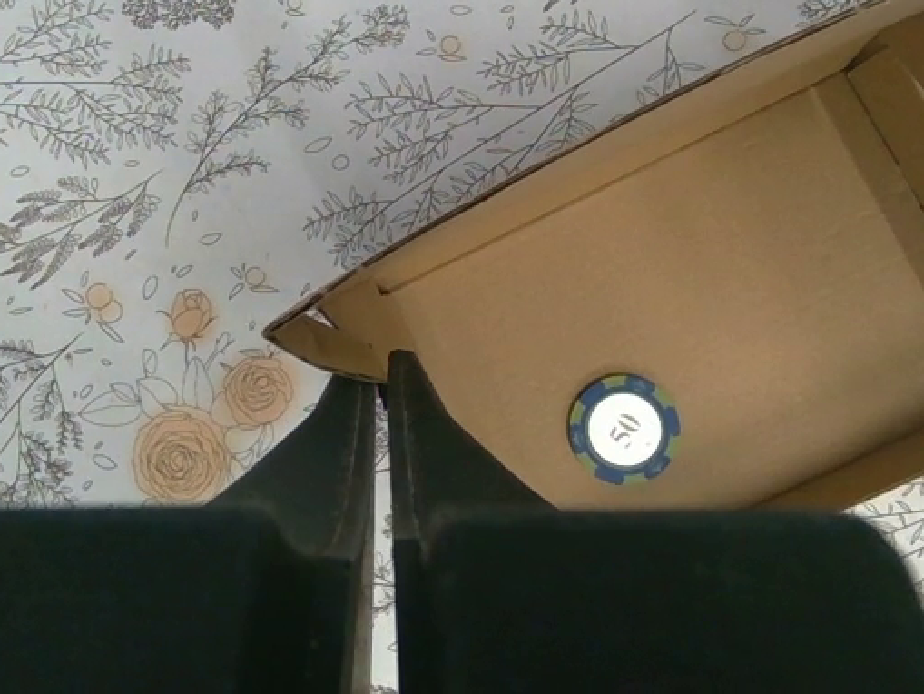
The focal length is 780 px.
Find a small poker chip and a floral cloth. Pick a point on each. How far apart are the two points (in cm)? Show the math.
Small poker chip: pixel (625, 422), depth ≈ 28.6 cm
Floral cloth: pixel (138, 77), depth ≈ 31.4 cm
Gap across the image ≈ 23.1 cm
Depth gap = 31.4 − 28.6 = 2.8 cm
Total distance = √(gap across the image² + depth gap²) = √(23.1² + 2.8²) = 23.3 cm
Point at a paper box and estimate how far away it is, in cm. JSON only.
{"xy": [757, 253], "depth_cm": 28.6}
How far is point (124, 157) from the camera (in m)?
0.312
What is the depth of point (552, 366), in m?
0.291
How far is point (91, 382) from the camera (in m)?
0.309
